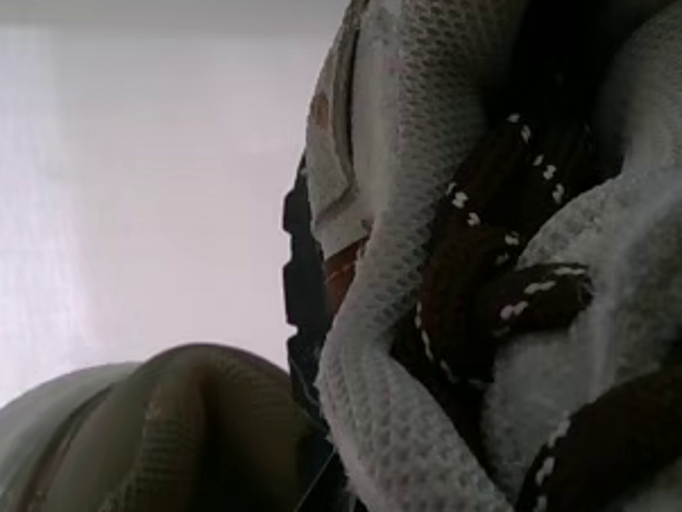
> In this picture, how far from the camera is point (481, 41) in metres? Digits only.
0.067
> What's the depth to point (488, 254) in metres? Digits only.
0.062
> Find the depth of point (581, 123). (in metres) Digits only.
0.070
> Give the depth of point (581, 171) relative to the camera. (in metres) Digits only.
0.067
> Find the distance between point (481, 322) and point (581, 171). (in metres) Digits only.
0.016
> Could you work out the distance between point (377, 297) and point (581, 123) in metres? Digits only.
0.022
